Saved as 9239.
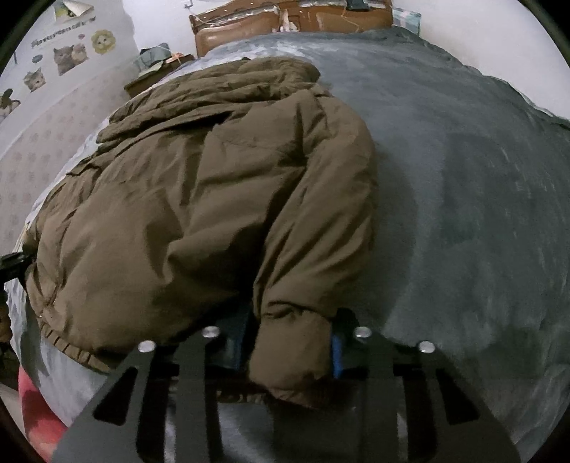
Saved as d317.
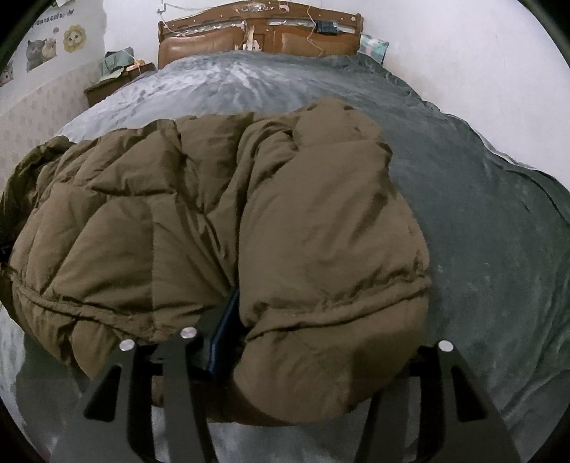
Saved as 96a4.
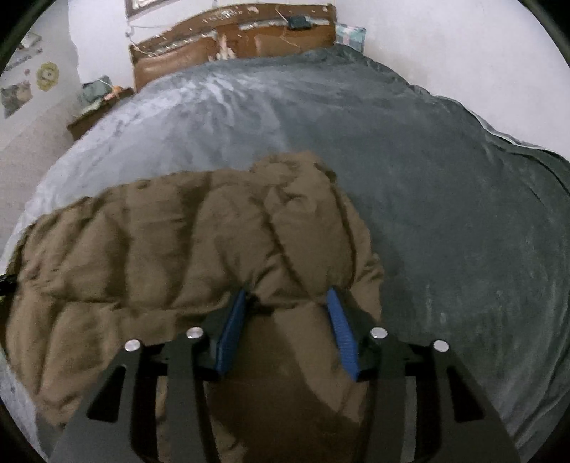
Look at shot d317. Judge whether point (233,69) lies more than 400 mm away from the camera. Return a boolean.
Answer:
true
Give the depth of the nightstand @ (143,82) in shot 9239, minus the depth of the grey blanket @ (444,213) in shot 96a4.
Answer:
1050 mm
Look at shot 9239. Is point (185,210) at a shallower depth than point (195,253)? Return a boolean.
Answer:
false
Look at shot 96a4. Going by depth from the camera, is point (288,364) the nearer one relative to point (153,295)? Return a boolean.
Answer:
true
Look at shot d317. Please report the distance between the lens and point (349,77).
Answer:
875 mm
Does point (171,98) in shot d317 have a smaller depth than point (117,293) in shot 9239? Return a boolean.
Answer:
false
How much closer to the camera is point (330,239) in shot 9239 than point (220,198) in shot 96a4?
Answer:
51 mm
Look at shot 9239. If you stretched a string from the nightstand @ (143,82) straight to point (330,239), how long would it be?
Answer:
2228 mm
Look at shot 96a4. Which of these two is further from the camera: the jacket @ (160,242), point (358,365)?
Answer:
the jacket @ (160,242)
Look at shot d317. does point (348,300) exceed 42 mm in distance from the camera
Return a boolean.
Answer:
true
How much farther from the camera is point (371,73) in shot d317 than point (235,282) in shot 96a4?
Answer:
885 mm
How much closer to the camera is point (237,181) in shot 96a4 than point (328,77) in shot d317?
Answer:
662 mm
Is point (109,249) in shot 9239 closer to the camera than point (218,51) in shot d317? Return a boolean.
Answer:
true
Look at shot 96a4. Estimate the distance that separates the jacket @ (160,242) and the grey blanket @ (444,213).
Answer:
316 mm
